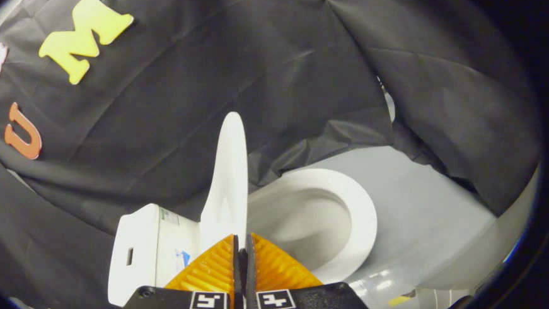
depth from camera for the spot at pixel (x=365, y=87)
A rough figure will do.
Approximately 81 centimeters.

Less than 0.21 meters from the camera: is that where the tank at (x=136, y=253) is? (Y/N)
N

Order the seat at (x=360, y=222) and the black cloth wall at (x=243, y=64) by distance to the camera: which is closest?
Looks like the seat.

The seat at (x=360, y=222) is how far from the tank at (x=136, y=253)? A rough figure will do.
My estimate is 54 centimeters.

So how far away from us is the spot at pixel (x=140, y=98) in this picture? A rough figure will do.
Maybe 64 centimeters.

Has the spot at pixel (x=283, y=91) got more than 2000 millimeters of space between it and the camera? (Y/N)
N

